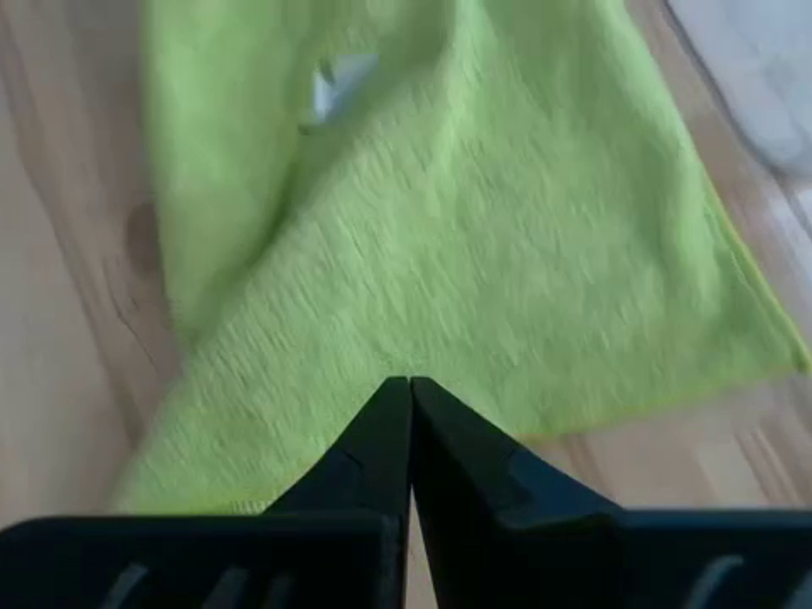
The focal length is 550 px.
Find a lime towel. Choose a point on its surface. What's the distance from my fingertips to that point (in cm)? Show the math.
Where the fingertips would meet: at (411, 401), depth ~ 10.9 cm
Lime towel: at (466, 235), depth ~ 20.0 cm
Ahead = object depth - fingertip depth = 20.0 - 10.9 = 9.1 cm
Right of the fingertips ~ 2.9 cm
Down from the fingertips ~ -4.4 cm
Total distance = sqrt(ahead**2 + right**2 + down**2) = sqrt(9.1**2 + 2.9**2 + (-4.4)**2) = 10.5 cm
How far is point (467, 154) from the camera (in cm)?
20.7
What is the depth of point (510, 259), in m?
0.205
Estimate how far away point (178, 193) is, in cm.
20.5
